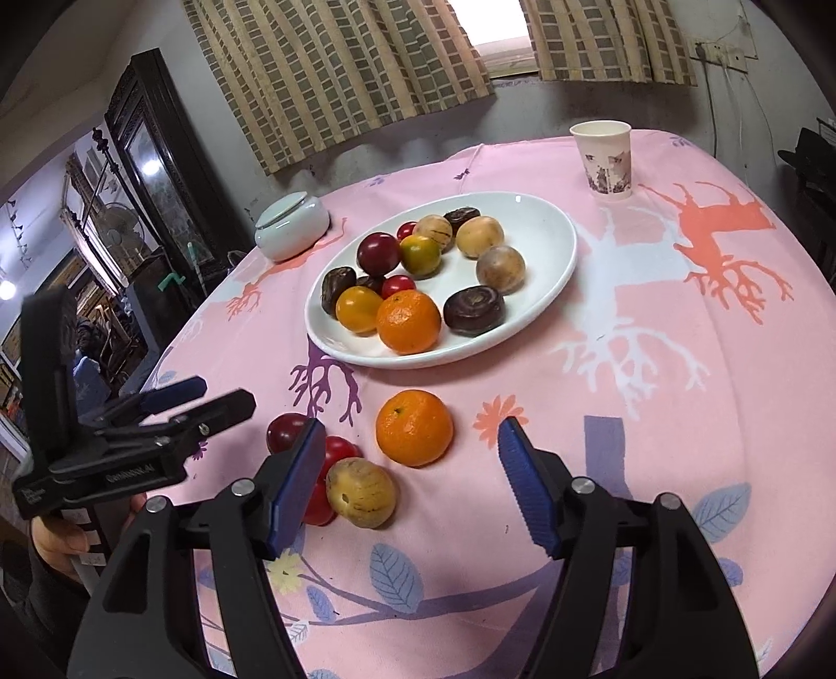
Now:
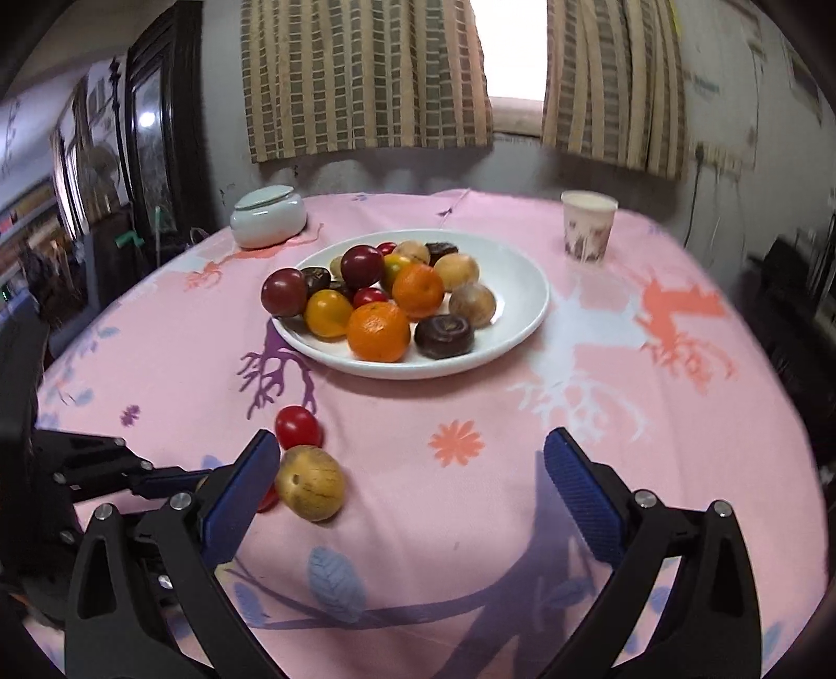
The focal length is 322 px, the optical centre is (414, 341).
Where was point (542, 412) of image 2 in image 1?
[587, 372]
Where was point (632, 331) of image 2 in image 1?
[674, 262]
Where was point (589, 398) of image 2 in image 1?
[636, 348]
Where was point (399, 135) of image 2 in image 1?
[399, 108]
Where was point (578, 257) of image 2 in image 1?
[604, 190]
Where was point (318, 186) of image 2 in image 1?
[338, 178]
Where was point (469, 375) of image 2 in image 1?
[507, 345]
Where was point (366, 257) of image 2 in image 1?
[379, 246]
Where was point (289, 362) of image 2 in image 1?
[332, 368]
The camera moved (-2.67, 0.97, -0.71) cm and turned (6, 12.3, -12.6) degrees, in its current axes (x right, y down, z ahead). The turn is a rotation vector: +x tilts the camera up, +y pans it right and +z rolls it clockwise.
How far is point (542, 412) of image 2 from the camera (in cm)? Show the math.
In image 1: (587, 372)
Lens distortion: too large to triangulate
Depth ≈ 19.6 cm
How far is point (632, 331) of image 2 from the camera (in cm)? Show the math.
In image 1: (674, 262)
Lens distortion: too large to triangulate
Depth ≈ 24.3 cm
